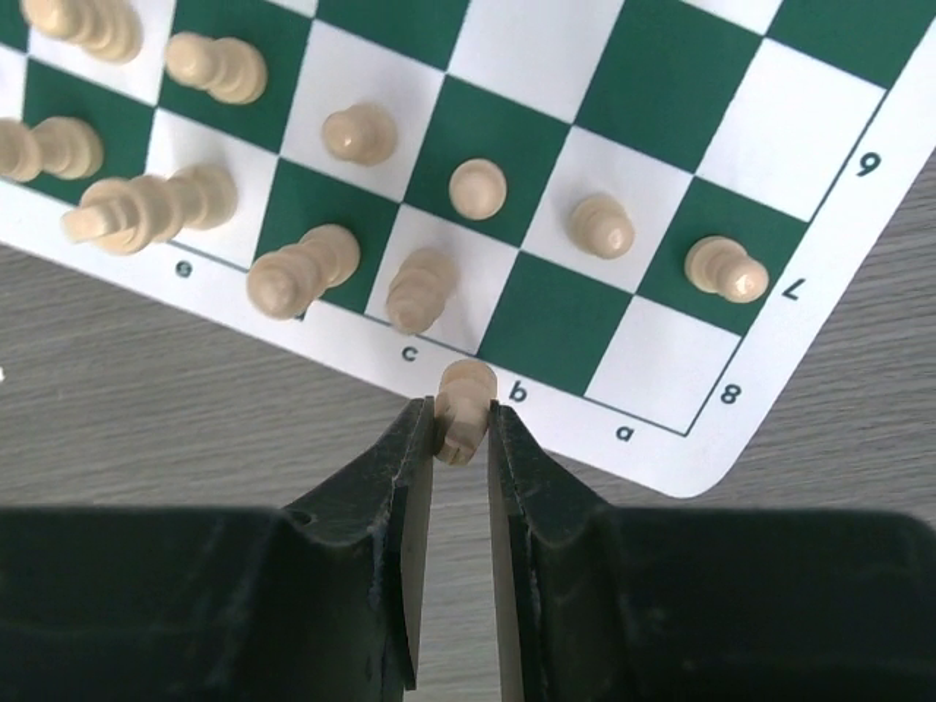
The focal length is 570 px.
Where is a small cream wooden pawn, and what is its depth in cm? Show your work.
Position in the image: (225, 66)
Edge pixels: (212, 96), (220, 38)
Apparent span = sqrt((220 - 212)^2 + (96 - 38)^2) = 59 px
True span ≈ 1.4 cm
Distance from the camera = focal length * true span / apparent span = 570 * 1.4 / 59 = 13.5 cm
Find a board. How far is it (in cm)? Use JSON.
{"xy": [768, 125], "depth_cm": 15.3}
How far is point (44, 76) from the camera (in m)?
0.159
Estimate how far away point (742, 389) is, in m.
0.180
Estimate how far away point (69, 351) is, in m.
0.189
